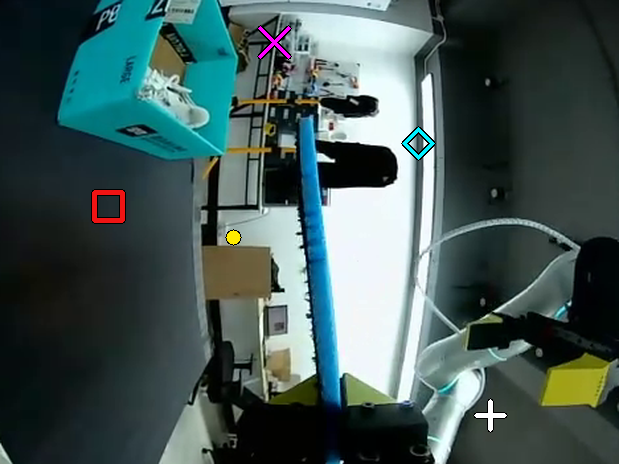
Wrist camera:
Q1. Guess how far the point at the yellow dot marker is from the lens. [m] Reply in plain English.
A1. I'd estimate 3.15 m.

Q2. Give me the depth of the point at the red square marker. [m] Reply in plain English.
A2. 0.40 m, roughly.

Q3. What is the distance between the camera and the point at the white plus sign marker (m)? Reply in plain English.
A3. Depth: 2.20 m.

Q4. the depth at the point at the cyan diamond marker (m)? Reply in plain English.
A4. Looks like 3.25 m.

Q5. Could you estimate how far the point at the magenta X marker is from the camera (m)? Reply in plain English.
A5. It's roughly 2.57 m from the lens.

